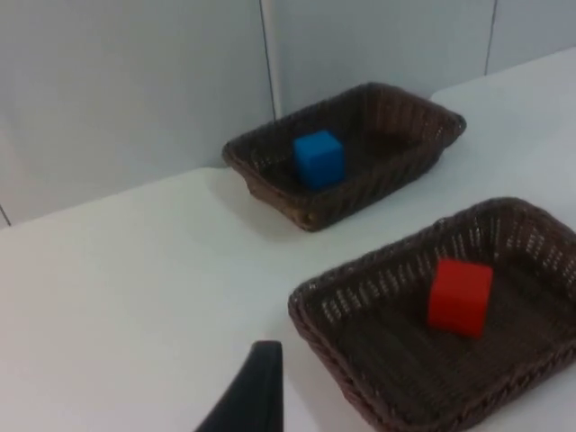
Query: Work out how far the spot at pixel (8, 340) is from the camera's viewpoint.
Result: 590mm
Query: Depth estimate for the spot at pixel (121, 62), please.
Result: 693mm
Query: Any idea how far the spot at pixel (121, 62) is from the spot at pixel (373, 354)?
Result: 466mm
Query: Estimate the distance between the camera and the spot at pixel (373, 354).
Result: 522mm
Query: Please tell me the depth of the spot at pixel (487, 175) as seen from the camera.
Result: 753mm
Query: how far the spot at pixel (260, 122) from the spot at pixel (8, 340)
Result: 444mm
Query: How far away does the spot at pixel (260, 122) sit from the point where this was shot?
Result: 828mm
